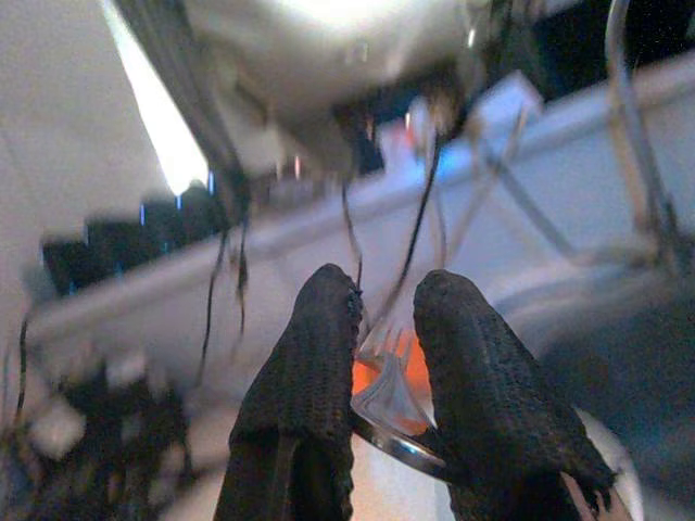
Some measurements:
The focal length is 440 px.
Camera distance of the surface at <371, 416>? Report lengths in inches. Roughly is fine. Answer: Roughly 3 in.
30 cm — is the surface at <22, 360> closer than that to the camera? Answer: No.
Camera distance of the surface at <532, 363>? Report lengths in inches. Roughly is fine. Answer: Roughly 3 in from the viewpoint.
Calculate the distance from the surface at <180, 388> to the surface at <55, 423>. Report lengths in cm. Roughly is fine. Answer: approx 15 cm
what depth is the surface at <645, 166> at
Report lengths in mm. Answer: The depth is 508 mm.
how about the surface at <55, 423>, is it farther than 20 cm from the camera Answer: Yes.
